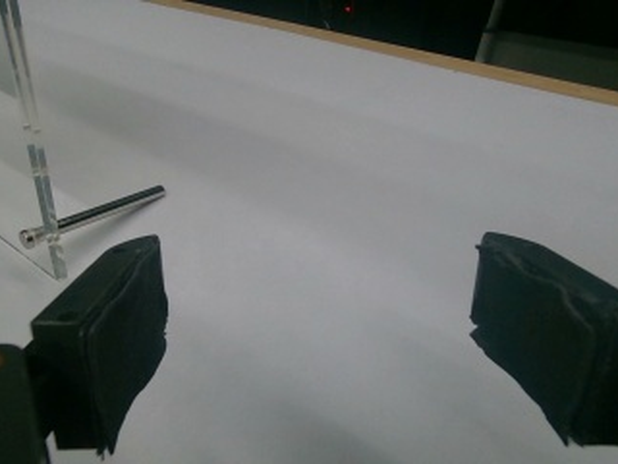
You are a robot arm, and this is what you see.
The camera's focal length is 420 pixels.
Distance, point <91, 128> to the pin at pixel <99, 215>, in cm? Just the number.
10.2
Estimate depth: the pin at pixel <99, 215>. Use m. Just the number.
0.185
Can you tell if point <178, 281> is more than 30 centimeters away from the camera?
no
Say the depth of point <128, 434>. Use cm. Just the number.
11.9
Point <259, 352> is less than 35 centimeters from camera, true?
yes
